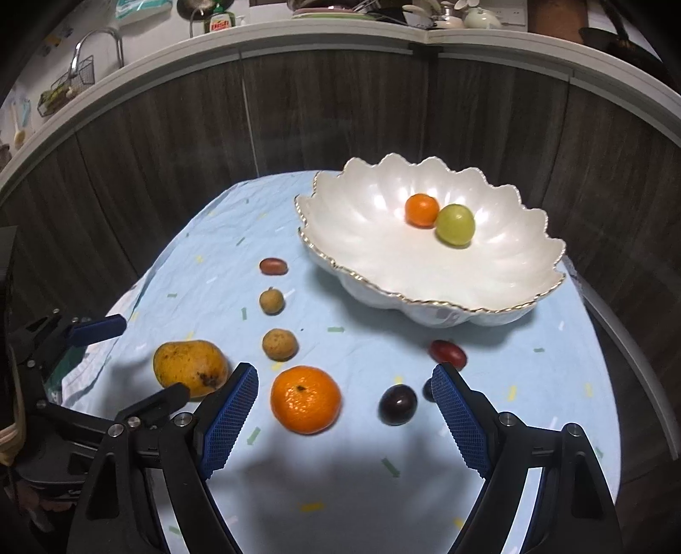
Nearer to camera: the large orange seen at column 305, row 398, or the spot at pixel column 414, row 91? Should be the large orange seen at column 305, row 398.
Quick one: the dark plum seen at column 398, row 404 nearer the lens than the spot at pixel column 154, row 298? Yes
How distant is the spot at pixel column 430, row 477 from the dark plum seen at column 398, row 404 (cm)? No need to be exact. Just about 6 cm.
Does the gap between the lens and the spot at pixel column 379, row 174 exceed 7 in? Yes
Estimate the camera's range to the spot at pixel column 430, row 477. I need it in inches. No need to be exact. Roughly 5 in from the viewpoint.
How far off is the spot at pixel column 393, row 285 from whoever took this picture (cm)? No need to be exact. Somewhere near 25 cm.
